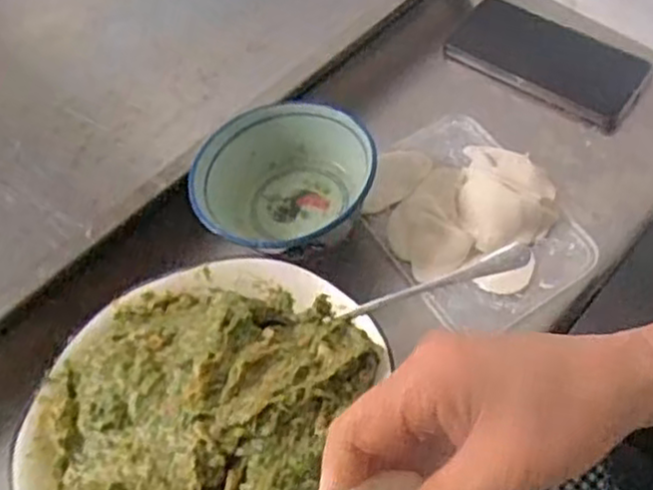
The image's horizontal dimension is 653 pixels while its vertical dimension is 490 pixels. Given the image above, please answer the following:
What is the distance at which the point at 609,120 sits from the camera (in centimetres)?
53.3

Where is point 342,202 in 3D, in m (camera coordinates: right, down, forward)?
(0.014, -0.030, 0.512)

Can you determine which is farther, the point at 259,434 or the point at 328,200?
the point at 328,200

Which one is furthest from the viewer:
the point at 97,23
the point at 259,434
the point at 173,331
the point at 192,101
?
the point at 97,23

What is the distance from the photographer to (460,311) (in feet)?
1.509

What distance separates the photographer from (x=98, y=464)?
0.418 m

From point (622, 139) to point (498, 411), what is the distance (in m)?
0.350

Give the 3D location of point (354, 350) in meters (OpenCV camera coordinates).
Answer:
(0.018, 0.059, 0.413)

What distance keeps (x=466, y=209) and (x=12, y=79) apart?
408 millimetres

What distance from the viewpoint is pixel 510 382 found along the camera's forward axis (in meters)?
0.256

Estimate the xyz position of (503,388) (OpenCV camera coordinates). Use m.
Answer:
(0.065, 0.053, 0.255)

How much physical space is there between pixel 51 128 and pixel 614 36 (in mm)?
466

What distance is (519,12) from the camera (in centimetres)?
60.3

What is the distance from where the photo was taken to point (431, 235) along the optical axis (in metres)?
0.490

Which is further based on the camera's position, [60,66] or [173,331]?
[60,66]

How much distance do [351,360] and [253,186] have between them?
167 millimetres

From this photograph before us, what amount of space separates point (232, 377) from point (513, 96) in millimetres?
319

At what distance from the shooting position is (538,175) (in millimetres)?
499

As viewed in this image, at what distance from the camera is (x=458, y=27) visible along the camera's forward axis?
611mm

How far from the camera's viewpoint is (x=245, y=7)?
2.275 feet

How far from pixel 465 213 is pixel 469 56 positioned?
175 millimetres

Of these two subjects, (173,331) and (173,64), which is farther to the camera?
(173,64)

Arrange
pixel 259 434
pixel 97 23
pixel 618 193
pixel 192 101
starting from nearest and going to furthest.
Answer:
pixel 259 434 < pixel 618 193 < pixel 192 101 < pixel 97 23
